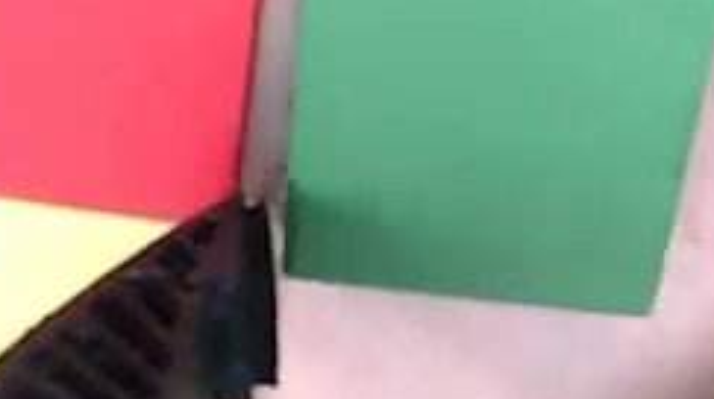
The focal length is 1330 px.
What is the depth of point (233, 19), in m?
0.119
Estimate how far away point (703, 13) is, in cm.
11.2
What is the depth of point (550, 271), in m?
0.125
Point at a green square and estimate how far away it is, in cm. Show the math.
Location: (503, 77)
Opposite edges: (298, 90), (693, 131)
Apparent size = √((693 - 298)² + (131 - 90)²) = 397 px
Physical size ≈ 3.5 cm
Depth = focal length × physical size / apparent size = 1330 × 3.5 / 397 = 11.7 cm
